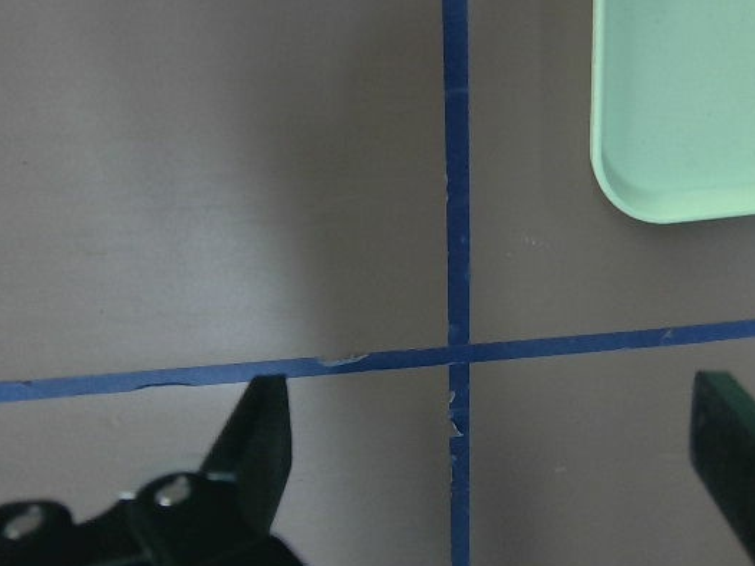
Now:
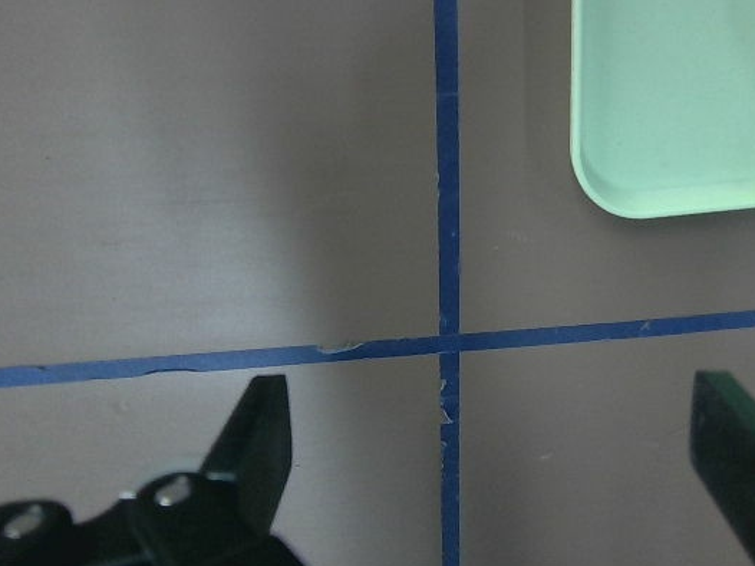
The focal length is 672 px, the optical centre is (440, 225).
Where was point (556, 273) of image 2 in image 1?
[573, 280]
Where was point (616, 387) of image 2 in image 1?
[635, 397]
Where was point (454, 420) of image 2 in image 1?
[464, 433]
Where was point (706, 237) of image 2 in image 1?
[735, 241]
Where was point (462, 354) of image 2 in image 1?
[473, 365]
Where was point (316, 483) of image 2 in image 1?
[319, 498]
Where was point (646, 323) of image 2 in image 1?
[668, 332]
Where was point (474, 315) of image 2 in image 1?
[485, 324]
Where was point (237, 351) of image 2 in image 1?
[234, 364]
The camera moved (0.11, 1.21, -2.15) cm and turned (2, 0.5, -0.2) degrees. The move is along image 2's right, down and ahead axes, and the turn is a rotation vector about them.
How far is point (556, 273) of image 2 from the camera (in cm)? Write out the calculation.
Same point in image 1: (573, 280)
Lens distortion: small
Corrected for the turn = (573, 280) rotated by (-2, -0.5, 0.2) degrees = (567, 304)
Disparity in y = 304 − 273 = 31 px
Pixels from centre = 304 − 225 = 79 px
Depth = (focal length × move down − pixels from centre × move ahead) / disparity = (672 × 1.21 − 79 × (-2.15)) / 31 = (813.12 − (-169.85)) / 31 = 982.97 / 31 = 31.7 cm
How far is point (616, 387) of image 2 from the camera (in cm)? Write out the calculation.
Same point in image 1: (635, 397)
Lens distortion: small
Corrected for the turn = (635, 397) rotated by (-2, -0.5, 0.2) degrees = (630, 422)
Disparity in y = 422 − 387 = 35 px
Pixels from centre = 422 − 225 = 197 px
Depth = (focal length × move down − pixels from centre × move ahead) / disparity = (672 × 1.21 − 197 × (-2.15)) / 35 = (813.12 − (-423.55)) / 35 = 1236.67 / 35 = 35.3 cm
